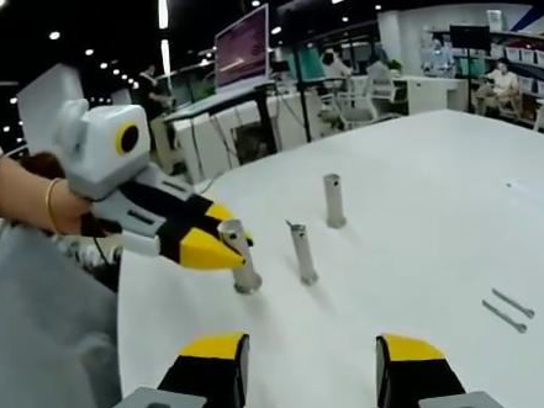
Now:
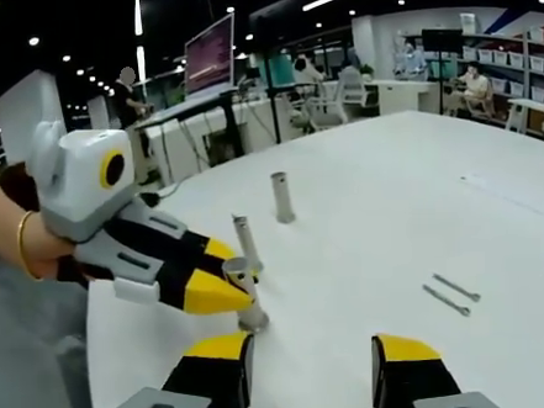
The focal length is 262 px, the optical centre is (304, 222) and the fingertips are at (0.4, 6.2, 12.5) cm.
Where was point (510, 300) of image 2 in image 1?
out of view
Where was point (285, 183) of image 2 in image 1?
[338, 186]
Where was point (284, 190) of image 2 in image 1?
[337, 194]
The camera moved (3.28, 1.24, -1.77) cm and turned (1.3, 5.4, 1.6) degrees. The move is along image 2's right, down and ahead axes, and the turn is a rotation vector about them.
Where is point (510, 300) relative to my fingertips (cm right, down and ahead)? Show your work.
In image 1: out of view, so can't triangulate
Depth ≈ 17.7 cm
Right of the camera ≈ 18.8 cm
Down from the camera ≈ 7.1 cm
Offset = (right, down, depth) - fingertips = (18.8, 7.1, 17.7) - (0.4, 6.2, 12.5) = (18.4, 0.9, 5.2) cm
Between the fingers? no
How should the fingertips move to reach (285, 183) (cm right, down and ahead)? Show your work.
In image 1: (338, 186)
Lens distortion: small
Corrected for the turn = (338, 186) rotated by (-1.3, -5.4, -1.6) degrees = (312, 192)
Shift in x = 312 - 285 = 27 px
Pixels from centre = 312 - 304 = 8 px
Depth = (focal length · move right - pixels from centre · move ahead) / shift = (262 · 3.28 - 8 · (-1.77)) / 27 = (859.36 - (-14.16)) / 27 = 873.52 / 27 = 32.4 cm
Right of the camera = (x - centre x) · depth / focal length = (285 - 304) · 32.4 / 262 = -2.3 cm
Down from the camera = (y - centre y) · depth / focal length = (183 - 222) · 32.4 / 262 = -4.8 cm
Offset = (right, down, depth) - fingertips = (-2.3, -4.8, 32.4) - (0.4, 6.2, 12.5) = (-2.7, -11.0, 19.9) cm
Between the fingers? no
